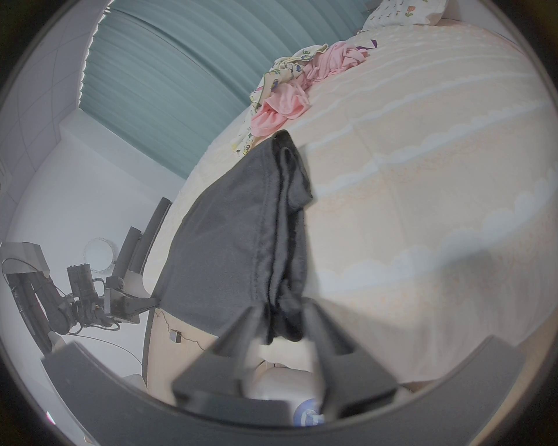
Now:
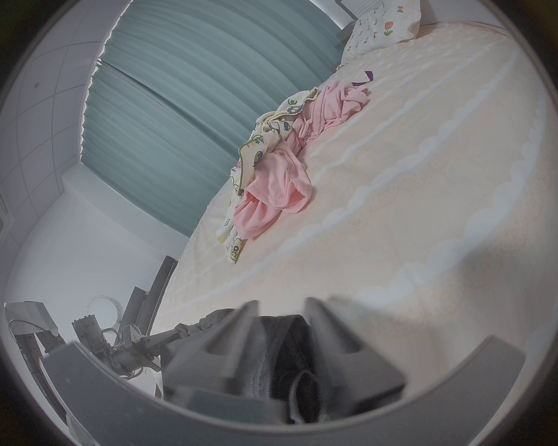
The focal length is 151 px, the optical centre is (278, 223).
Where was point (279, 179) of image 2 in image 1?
[288, 98]
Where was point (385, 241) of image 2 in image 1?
[343, 115]
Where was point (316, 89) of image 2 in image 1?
[327, 45]
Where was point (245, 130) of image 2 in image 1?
[256, 76]
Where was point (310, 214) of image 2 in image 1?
[306, 115]
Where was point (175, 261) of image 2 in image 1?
[171, 202]
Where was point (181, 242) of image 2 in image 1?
[178, 183]
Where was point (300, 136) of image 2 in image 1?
[308, 77]
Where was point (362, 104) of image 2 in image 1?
[358, 62]
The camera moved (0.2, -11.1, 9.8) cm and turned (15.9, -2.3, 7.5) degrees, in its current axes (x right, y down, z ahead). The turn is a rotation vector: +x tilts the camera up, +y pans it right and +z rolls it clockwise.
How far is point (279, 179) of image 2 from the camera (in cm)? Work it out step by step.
In image 1: (288, 98)
Lens distortion: too large to triangulate
Depth ≈ 20.8 cm
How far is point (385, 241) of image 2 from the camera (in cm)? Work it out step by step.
In image 1: (343, 115)
Lens distortion: too large to triangulate
Depth ≈ 8.8 cm
